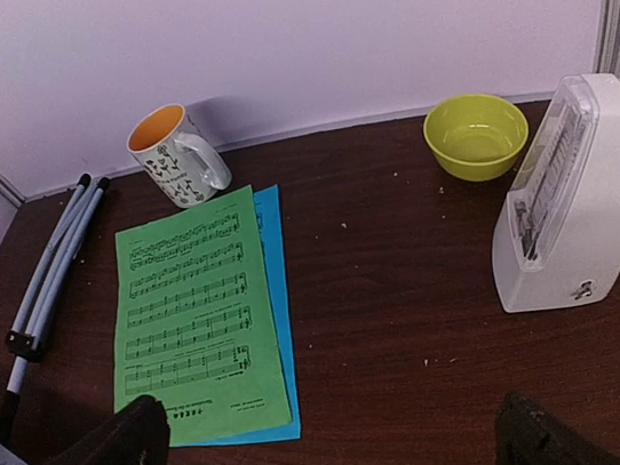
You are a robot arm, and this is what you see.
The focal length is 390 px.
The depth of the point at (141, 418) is eight centimetres.
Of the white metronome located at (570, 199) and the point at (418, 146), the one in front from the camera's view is the white metronome located at (570, 199).
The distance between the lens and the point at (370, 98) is fifty centimetres.
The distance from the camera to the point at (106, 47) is forty-six centimetres.
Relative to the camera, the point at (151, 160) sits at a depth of forty-three centimetres.
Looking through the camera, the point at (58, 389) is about forty-one centimetres away.
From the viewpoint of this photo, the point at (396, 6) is thirty-nine centimetres away.
